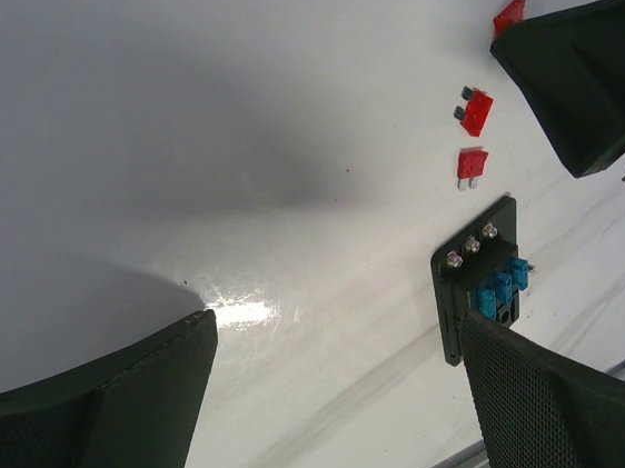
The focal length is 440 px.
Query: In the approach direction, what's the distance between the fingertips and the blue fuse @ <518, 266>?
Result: approx. 66 mm
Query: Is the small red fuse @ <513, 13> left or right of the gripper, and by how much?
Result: right: 87 mm
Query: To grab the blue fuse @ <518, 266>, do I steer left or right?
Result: right
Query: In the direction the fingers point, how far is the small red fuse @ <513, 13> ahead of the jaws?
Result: approx. 131 mm
